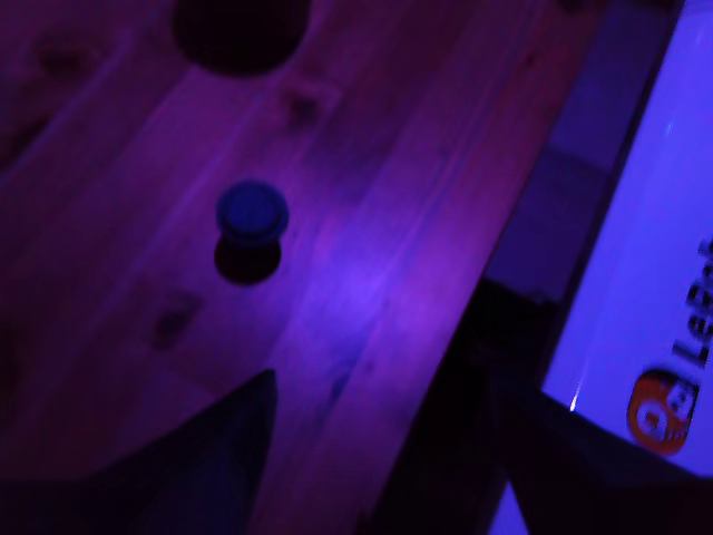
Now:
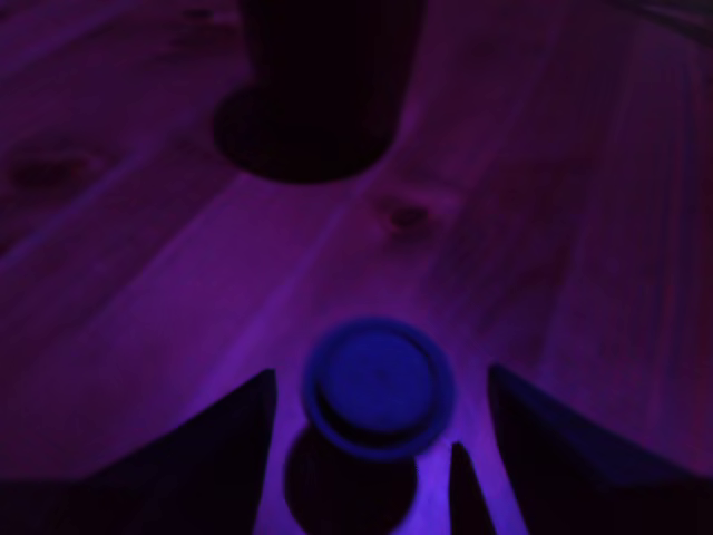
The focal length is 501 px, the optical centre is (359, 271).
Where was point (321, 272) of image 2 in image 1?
[242, 144]
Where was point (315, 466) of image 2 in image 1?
[233, 250]
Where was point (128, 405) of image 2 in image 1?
[136, 216]
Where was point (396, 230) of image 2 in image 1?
[292, 116]
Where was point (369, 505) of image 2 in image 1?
[258, 268]
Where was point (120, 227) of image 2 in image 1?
[116, 106]
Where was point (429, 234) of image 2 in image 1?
[313, 120]
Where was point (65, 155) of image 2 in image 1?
[71, 46]
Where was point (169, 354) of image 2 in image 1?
[155, 190]
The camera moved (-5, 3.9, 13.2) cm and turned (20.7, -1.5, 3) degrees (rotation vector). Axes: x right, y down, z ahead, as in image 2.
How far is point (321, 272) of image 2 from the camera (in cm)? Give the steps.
Same point in image 1: (242, 144)
Lens distortion: small
Without the rotation = (242, 144) rotated by (-20.7, 1.5, -3) degrees = (257, 334)
Disparity in x = 257 − 321 = -64 px
Pixels from centre = 257 − 359 = -102 px
Depth = (focal length × move right − pixels from centre × move ahead) / disparity = (501 × (-5) − (-102) × 13.2) / (-64) = (-2505 − (-1346.4)) / (-64) = -1158.6 / (-64) = 18.1 cm
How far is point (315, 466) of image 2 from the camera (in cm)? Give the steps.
Same point in image 1: (233, 250)
Lens distortion: small
Without the rotation = (233, 250) rotated by (-20.7, 1.5, -3) degrees = (244, 443)
Disparity in x = 244 − 315 = -71 px
Pixels from centre = 244 − 359 = -115 px
Depth = (focal length × move right − pixels from centre × move ahead) / disparity = (501 × (-5) − (-115) × 13.2) / (-71) = (-2505 − (-1518)) / (-71) = -987 / (-71) = 13.9 cm
